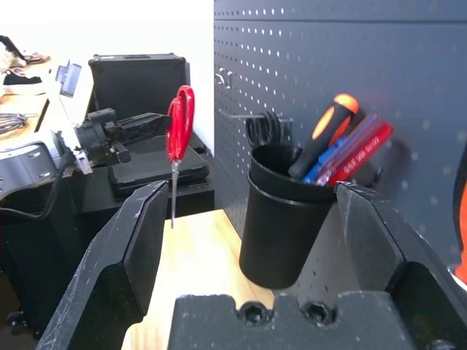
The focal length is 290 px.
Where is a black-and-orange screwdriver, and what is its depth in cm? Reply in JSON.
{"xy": [331, 125], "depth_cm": 24.8}
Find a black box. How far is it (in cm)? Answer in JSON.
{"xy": [133, 84], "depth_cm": 137.9}
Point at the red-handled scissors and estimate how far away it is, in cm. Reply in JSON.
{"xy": [177, 136], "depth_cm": 32.8}
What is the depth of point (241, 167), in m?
0.559
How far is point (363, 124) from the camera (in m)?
0.219
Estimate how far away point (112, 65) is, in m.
1.318
